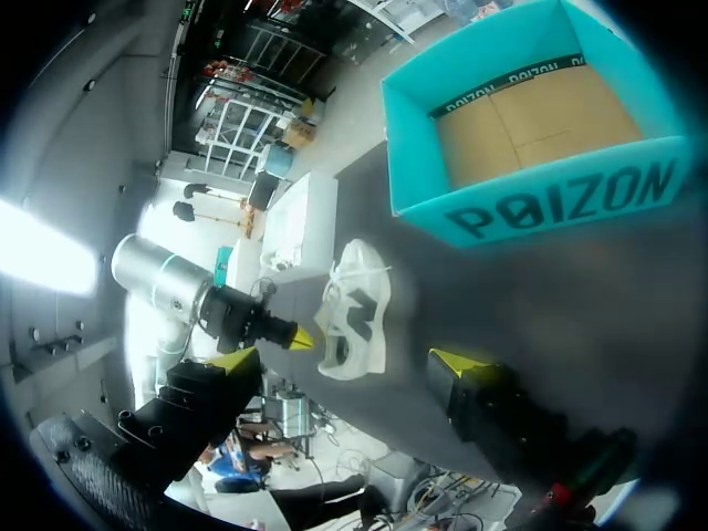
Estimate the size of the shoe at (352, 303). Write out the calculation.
Real size ≈ 27.6 cm
Edge pixels: (346, 380), (358, 239)
Size in the image = √((358 − 346)² + (380 − 239)²) = 142 px
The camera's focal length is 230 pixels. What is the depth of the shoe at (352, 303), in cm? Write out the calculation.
Depth = focal length × real size / size in the image = 230 × 27.6 / 142 = 44.7 cm
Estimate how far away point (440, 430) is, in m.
0.298
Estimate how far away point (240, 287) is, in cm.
116.0
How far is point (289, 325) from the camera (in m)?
0.369
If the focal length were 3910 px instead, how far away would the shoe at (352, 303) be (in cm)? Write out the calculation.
Depth = focal length × real size / size in the image = 3910 × 27.6 / 142 = 760.0 cm
